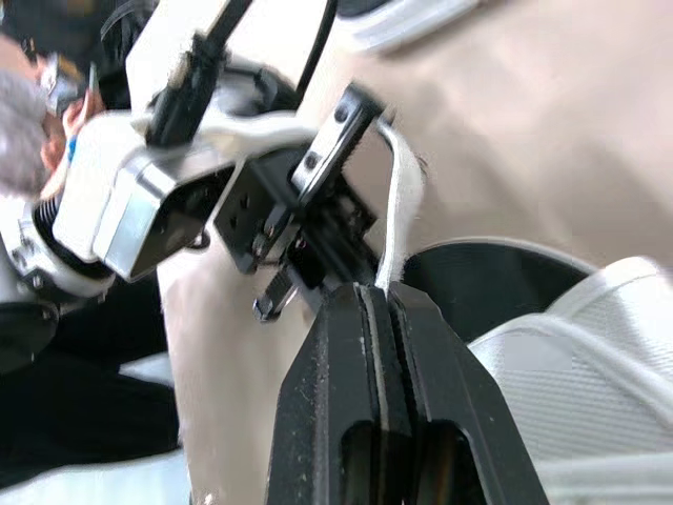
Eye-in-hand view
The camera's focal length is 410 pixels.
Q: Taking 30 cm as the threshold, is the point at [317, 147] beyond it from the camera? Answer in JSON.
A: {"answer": false}
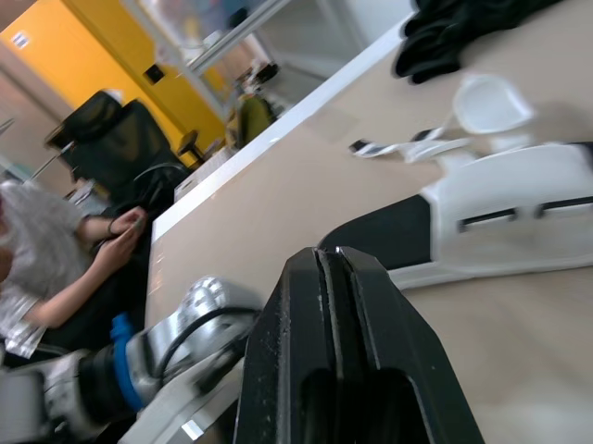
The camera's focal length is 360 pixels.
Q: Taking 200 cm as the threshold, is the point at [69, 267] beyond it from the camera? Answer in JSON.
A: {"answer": false}
